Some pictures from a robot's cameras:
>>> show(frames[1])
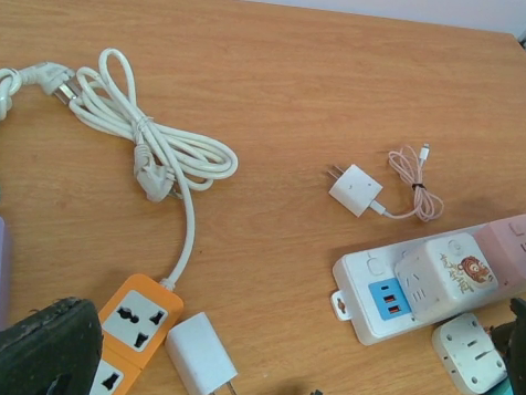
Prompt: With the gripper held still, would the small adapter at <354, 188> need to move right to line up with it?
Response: no

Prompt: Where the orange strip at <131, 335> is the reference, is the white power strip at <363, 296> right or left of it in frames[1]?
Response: right

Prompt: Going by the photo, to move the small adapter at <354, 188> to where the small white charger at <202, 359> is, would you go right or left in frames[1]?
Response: left

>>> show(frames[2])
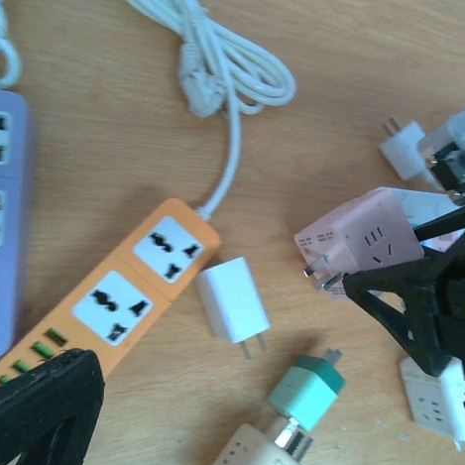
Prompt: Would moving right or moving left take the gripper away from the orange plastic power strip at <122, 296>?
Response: right

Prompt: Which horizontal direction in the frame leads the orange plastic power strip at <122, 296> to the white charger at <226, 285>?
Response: right

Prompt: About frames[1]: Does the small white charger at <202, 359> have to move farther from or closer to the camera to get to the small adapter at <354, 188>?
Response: farther

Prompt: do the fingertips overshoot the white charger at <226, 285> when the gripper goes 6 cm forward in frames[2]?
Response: no

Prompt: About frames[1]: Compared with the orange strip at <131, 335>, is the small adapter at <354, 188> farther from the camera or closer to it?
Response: farther

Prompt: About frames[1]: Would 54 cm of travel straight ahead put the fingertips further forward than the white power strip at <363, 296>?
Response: yes

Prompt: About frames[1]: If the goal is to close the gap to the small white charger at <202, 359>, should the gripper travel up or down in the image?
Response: down

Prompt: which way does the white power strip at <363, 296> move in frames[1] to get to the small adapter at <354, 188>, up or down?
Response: up

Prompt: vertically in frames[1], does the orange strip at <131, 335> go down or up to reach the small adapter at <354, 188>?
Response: up

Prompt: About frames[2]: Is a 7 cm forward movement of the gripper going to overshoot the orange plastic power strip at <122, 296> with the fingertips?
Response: no

